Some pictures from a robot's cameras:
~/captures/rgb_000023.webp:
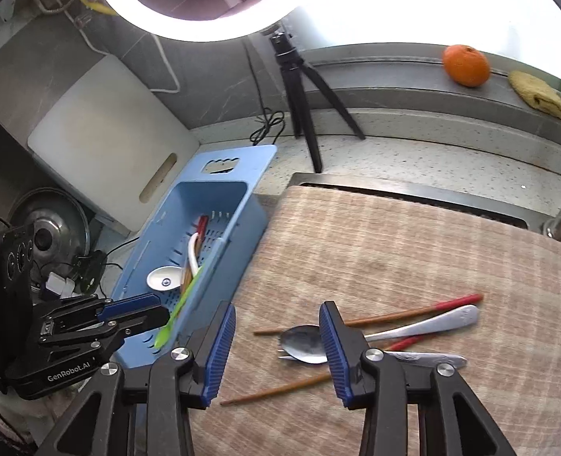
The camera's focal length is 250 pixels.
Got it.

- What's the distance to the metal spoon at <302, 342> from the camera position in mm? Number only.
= 196
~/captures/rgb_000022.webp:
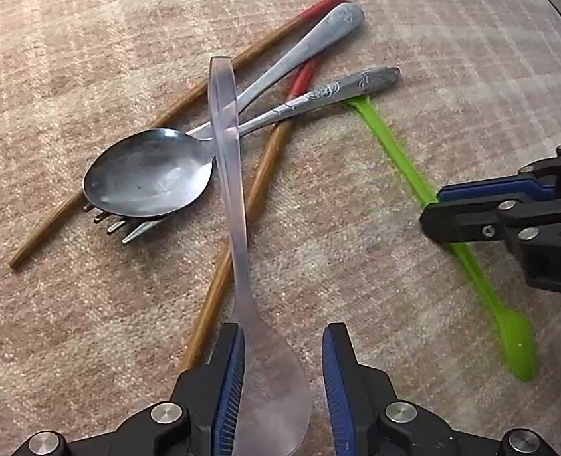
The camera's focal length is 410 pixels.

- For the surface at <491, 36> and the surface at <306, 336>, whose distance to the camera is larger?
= surface at <491, 36>
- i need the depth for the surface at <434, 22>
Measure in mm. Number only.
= 232
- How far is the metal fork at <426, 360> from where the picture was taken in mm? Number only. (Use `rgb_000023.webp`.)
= 149
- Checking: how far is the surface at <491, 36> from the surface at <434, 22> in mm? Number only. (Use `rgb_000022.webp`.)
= 59
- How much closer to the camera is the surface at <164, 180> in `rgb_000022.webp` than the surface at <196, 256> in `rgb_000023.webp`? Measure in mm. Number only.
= 206
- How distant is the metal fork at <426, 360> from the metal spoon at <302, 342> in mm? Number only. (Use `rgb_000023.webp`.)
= 108
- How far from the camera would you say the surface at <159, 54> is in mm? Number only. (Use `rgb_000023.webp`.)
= 349
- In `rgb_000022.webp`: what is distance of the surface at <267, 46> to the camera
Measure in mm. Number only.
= 179
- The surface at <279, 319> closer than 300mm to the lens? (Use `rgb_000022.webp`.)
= Yes
